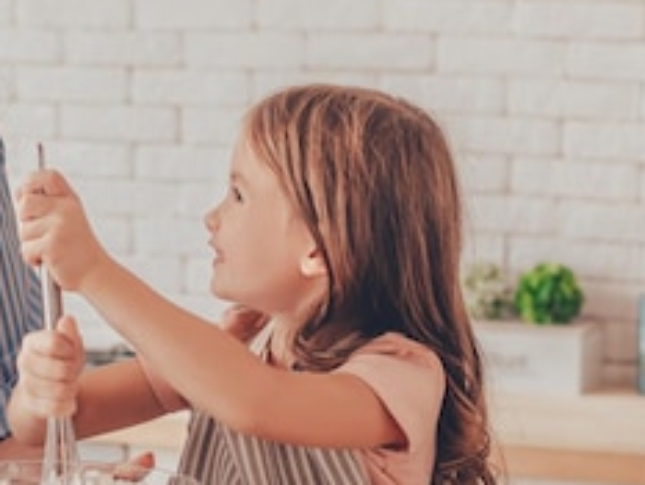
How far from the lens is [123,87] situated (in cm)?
441

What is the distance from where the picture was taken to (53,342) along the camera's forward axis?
6.88ft

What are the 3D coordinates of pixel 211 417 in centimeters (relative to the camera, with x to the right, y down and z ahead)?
(-12, 19, 238)

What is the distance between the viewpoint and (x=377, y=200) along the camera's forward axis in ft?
8.09

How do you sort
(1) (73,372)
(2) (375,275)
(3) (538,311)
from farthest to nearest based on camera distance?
(3) (538,311) → (2) (375,275) → (1) (73,372)

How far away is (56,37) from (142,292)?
7.67ft

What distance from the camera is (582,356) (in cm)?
403

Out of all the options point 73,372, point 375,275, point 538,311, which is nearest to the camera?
point 73,372

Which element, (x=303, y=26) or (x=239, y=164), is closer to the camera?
(x=239, y=164)

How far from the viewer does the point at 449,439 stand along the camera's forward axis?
2.47 m

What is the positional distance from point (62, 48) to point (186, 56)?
271 mm

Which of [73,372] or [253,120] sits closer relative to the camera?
[73,372]

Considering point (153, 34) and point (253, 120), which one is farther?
point (153, 34)

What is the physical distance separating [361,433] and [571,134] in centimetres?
199

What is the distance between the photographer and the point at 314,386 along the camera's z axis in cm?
227

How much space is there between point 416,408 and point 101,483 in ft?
1.28

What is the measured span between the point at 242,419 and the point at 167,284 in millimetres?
2216

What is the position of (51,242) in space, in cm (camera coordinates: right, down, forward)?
(-27, 0, 213)

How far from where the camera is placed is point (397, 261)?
8.16ft

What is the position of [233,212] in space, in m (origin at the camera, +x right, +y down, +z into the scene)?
(-0.10, -0.04, 2.52)

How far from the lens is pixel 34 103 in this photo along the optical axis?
176 inches

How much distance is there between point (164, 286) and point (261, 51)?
1.70 ft

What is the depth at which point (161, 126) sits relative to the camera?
440cm
